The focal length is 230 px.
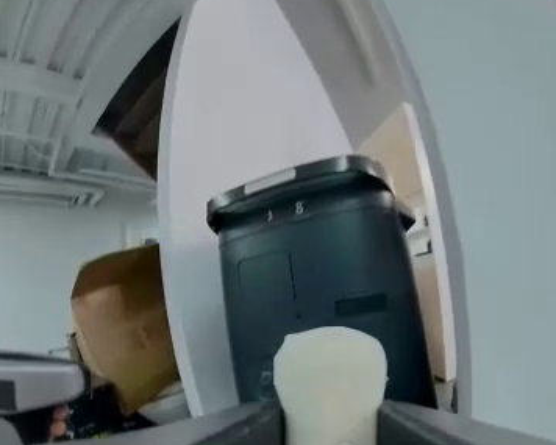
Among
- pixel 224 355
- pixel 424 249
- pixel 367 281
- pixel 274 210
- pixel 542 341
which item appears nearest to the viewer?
pixel 542 341

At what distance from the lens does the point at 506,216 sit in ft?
0.445

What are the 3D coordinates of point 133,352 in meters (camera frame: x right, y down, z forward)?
(-0.592, 0.463, 0.789)

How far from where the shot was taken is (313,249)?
0.546 meters

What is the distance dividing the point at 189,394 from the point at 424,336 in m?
0.799

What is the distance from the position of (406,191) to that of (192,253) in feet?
4.491

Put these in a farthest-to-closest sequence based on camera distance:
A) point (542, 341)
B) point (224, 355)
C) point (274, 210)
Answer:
point (224, 355)
point (274, 210)
point (542, 341)

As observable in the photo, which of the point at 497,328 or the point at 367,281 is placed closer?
the point at 497,328

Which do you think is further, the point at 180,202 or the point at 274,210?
the point at 180,202

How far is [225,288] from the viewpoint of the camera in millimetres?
662

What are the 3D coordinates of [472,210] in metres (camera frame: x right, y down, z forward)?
(0.154, -0.019, 0.154)

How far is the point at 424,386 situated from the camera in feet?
1.298

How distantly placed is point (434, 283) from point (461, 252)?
148.0 cm

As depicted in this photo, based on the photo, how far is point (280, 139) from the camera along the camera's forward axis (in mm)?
1673

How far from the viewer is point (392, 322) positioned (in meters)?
0.444

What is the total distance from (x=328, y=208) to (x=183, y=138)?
0.721 meters

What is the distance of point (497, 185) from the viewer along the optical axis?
0.472 feet

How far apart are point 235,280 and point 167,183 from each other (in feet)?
1.578

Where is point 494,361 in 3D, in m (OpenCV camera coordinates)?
(0.174, 0.104, 0.117)

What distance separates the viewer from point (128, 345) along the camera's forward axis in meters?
0.786

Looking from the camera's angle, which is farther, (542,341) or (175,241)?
(175,241)

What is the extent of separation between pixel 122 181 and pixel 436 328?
3.868 m

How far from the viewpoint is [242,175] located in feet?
4.026
